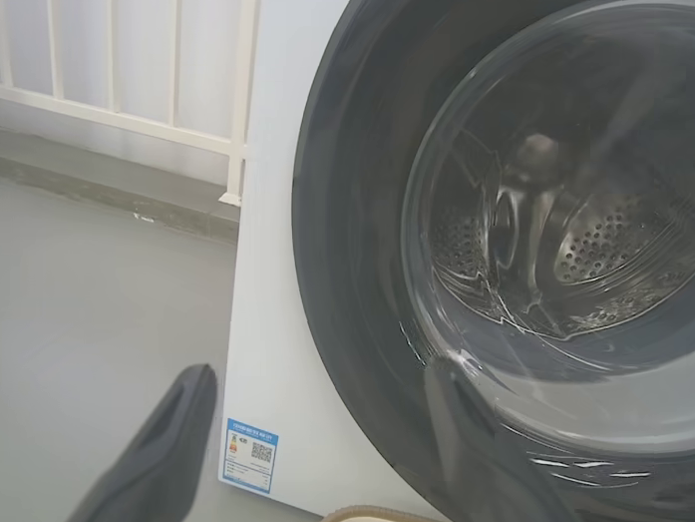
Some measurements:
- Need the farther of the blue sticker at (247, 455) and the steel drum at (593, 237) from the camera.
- the blue sticker
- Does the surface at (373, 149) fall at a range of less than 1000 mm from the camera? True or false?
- true
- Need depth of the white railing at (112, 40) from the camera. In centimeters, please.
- 135.1 cm
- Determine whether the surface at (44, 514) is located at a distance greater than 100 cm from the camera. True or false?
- false
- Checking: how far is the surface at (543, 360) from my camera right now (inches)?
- 19.3 in
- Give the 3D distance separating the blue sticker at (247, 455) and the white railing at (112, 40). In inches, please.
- 48.3 in
